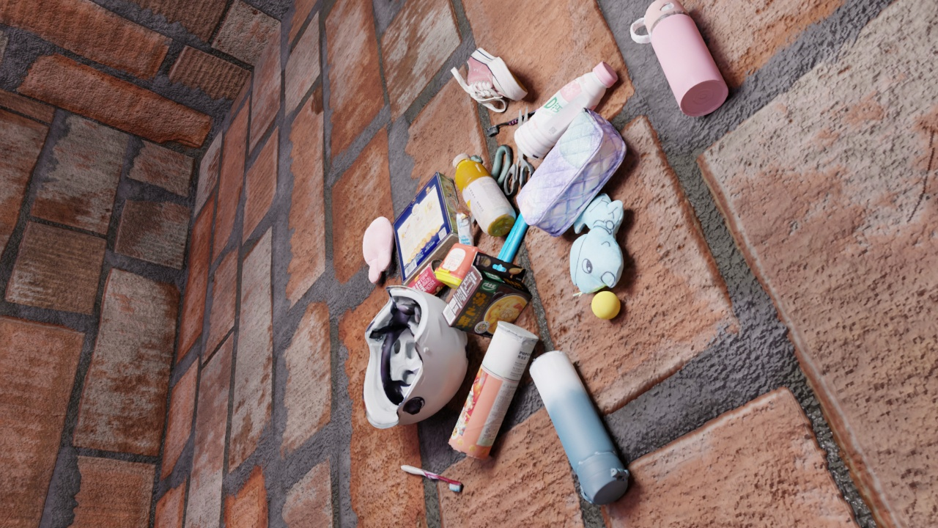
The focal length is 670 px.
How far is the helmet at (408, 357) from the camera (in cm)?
120.9
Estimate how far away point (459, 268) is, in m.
1.198
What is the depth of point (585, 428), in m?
0.892
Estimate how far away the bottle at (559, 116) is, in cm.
114.0
